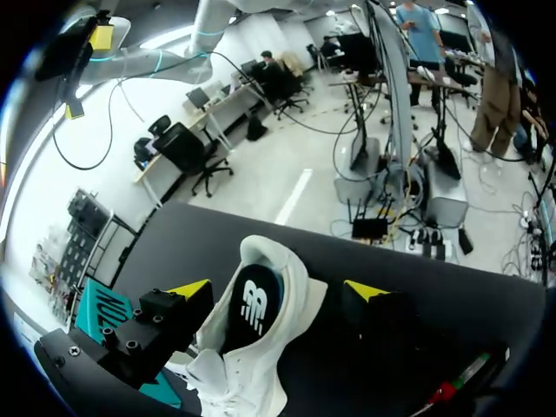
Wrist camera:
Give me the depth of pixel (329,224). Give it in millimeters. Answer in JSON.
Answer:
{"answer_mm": 1069}
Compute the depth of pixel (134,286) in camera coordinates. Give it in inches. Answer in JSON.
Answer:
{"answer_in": 16.5}
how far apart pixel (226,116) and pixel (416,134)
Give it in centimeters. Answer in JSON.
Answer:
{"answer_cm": 329.2}
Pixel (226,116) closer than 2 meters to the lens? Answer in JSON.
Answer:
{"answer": false}
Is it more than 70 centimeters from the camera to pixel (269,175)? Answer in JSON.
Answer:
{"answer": true}
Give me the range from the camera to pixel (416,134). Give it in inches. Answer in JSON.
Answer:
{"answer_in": 51.6}
